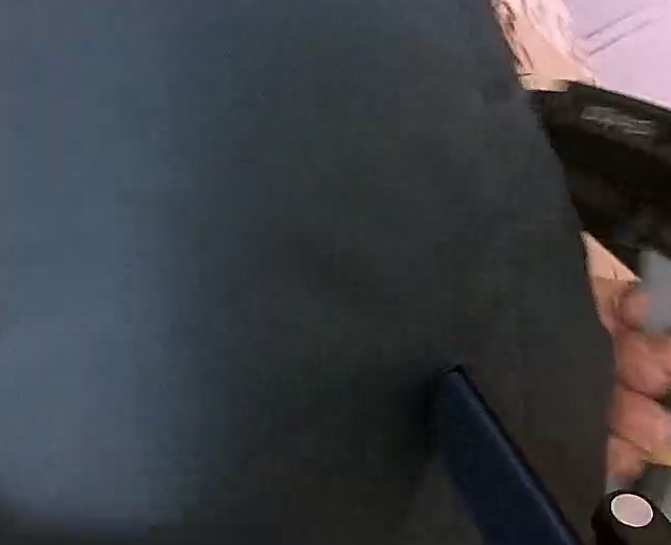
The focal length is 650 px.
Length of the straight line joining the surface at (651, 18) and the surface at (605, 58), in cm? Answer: I'd say 19.1 cm.
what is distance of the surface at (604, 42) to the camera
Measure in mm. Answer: Maybe 1679 mm.
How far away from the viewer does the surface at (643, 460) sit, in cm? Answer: 18.3 cm, roughly.
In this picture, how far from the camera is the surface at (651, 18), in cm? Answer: Estimated at 158.4 cm.
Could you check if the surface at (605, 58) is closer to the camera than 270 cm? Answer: Yes
